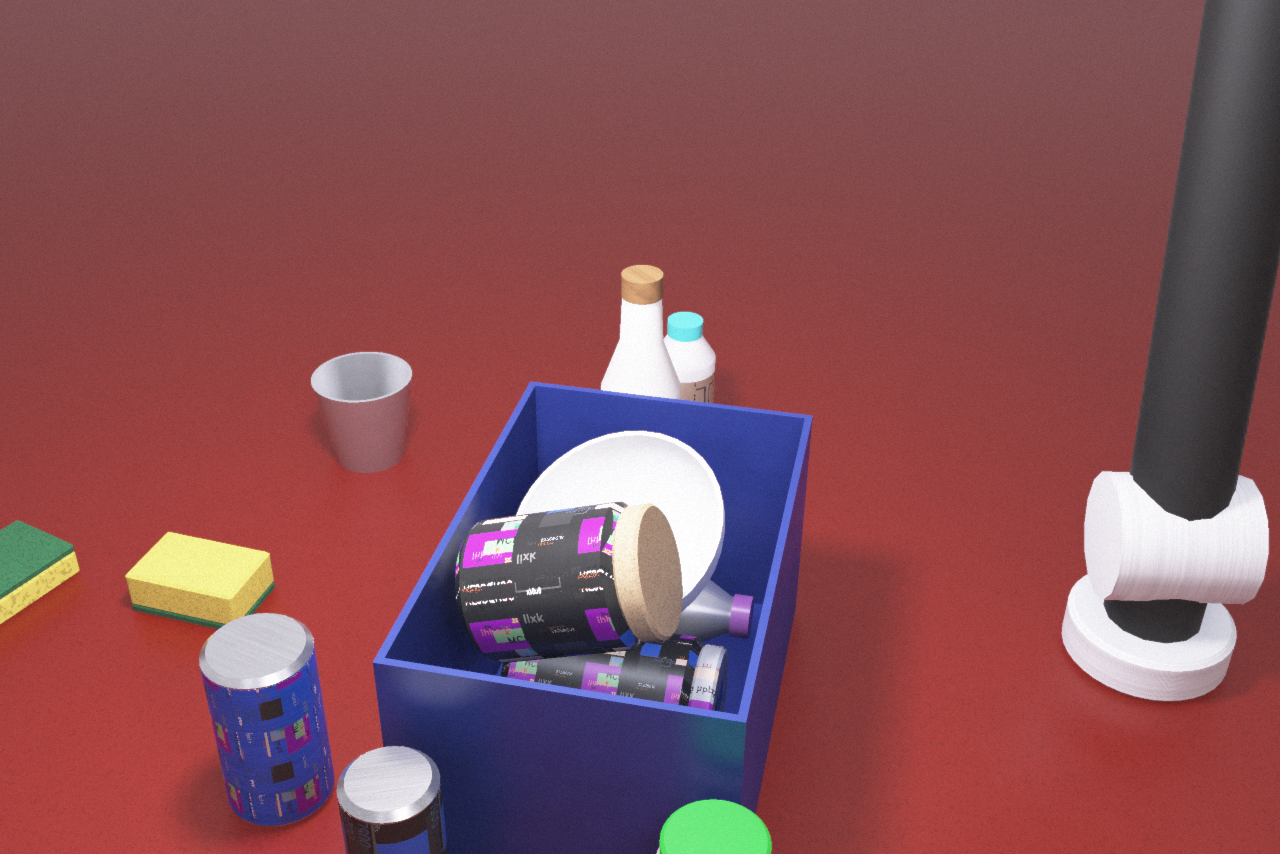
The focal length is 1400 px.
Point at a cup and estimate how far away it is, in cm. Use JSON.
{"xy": [365, 422], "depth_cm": 115.2}
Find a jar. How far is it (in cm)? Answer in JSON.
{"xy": [569, 582], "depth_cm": 77.0}
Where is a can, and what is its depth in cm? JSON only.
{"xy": [268, 718], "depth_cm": 81.1}
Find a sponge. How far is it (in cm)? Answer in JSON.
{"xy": [200, 581], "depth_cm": 101.0}
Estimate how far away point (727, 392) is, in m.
1.306
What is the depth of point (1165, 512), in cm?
91.6
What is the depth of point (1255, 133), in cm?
82.0
